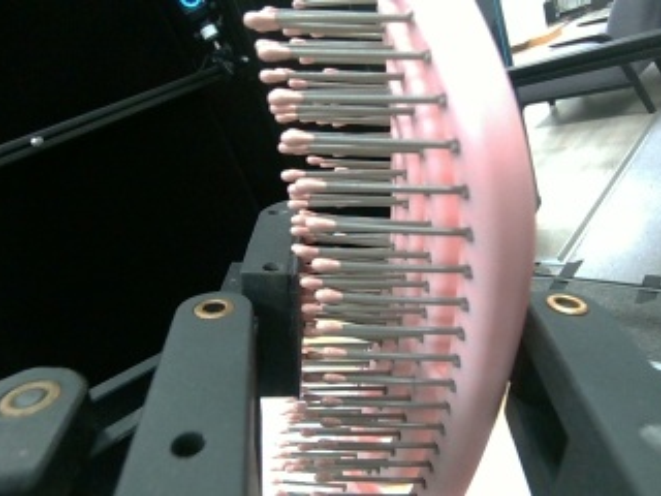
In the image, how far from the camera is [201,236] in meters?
1.270

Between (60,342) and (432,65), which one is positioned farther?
(60,342)

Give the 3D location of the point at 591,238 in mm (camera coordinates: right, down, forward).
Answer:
(1044, -37, 1780)

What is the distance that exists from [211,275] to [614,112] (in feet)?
9.553

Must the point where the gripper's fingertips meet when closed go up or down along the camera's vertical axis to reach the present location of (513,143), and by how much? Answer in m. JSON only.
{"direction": "up", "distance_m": 0.021}

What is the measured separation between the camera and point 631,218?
5.918 feet

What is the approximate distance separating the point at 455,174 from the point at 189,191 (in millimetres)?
1241

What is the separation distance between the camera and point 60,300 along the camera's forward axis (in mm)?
1063

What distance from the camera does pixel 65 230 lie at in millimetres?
1047

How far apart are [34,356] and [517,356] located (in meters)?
1.227

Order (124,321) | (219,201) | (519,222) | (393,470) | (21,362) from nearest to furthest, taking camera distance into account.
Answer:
(519,222)
(393,470)
(21,362)
(124,321)
(219,201)

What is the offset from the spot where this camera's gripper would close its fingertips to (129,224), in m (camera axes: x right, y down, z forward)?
(-0.520, -0.067, 1.026)

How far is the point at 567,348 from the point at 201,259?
1276mm

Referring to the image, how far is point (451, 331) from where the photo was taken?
0.074 metres

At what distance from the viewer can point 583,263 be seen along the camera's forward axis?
5.452 ft

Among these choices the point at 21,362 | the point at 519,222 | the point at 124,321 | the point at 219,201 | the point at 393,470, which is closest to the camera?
the point at 519,222

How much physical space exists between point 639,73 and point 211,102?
2.814 metres

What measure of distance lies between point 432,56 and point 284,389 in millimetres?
65

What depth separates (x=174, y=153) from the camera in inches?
47.01

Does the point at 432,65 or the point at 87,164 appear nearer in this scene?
the point at 432,65

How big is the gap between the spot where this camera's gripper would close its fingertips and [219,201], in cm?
123.9

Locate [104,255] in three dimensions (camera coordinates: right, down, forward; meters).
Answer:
(-0.559, 0.018, 1.109)

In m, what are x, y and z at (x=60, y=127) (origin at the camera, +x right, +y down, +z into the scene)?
(-0.598, -0.269, 0.992)

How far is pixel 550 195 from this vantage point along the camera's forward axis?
224.3 centimetres

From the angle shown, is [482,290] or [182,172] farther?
[182,172]

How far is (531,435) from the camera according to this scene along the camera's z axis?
0.241 feet

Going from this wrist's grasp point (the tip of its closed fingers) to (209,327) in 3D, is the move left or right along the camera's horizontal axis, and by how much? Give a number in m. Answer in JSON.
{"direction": "left", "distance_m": 0.028}
